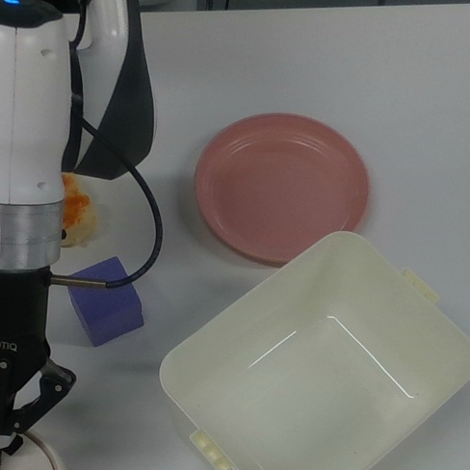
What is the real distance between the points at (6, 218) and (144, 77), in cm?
18.2
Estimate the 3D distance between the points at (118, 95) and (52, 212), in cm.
12.3
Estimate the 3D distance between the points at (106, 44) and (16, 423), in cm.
30.6
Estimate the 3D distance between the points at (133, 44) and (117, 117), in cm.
6.3
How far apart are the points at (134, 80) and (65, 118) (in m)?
0.101
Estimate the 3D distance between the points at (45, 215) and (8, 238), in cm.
3.2
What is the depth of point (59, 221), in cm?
62.2
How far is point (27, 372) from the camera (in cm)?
65.7
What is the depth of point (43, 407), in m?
0.664
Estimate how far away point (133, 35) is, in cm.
68.4
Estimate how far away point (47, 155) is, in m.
0.593
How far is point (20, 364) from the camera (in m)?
0.655
